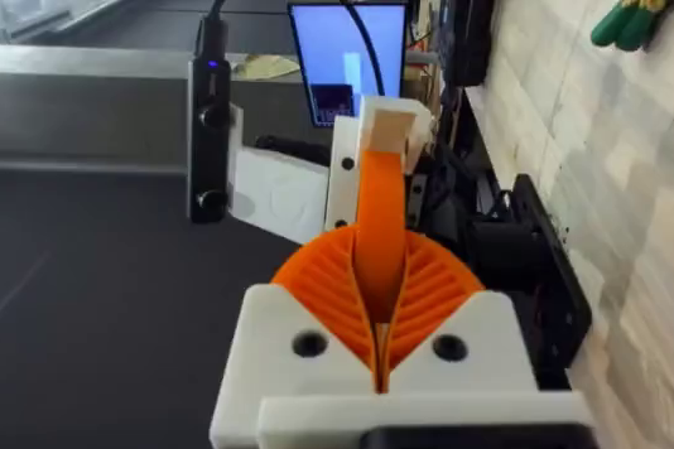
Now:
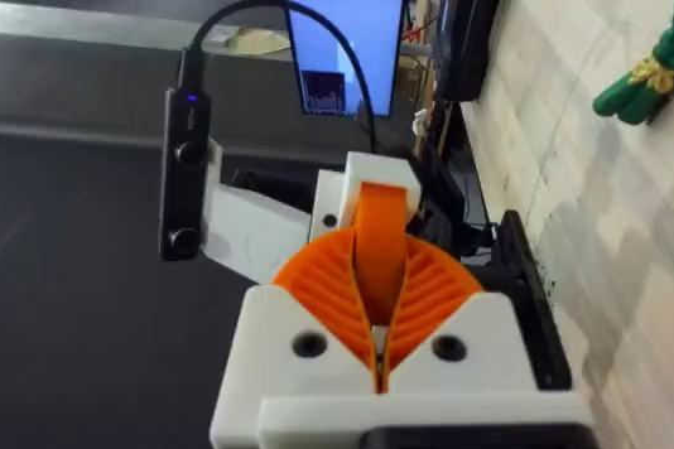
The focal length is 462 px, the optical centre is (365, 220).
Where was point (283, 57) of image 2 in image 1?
[292, 79]
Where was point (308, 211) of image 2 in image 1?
[326, 164]
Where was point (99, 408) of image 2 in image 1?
[126, 431]
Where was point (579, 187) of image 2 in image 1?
[586, 131]
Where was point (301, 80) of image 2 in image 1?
[310, 95]
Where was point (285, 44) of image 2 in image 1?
[293, 67]
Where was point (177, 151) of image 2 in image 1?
[201, 116]
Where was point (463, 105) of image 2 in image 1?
[470, 92]
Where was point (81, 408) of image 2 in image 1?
[108, 432]
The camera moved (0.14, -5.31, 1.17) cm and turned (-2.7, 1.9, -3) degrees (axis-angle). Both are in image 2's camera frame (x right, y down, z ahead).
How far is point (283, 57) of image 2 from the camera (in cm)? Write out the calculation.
In image 1: (292, 79)
Lens distortion: small
Corrected for the turn = (292, 79) rotated by (2.7, -1.9, 3) degrees = (283, 50)
Parallax in y = 50 − 57 = -7 px, too small to triangulate
Estimated depth ≈ 345.3 cm
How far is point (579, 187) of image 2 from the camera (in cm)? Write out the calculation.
In image 1: (586, 131)
Lens distortion: small
Corrected for the turn = (586, 131) rotated by (2.7, -1.9, 3) degrees = (574, 121)
Parallax in y = 121 − 187 = -66 px
Pixels from centre = 121 − 220 = -99 px
Depth = (focal length × move down − pixels from centre × move ahead) / parallax = (462 × (-5.31) − (-99) × 1.17) / (-66) = (-2453.22 − (-115.83)) / (-66) = -2337.39 / (-66) = 35.4 cm
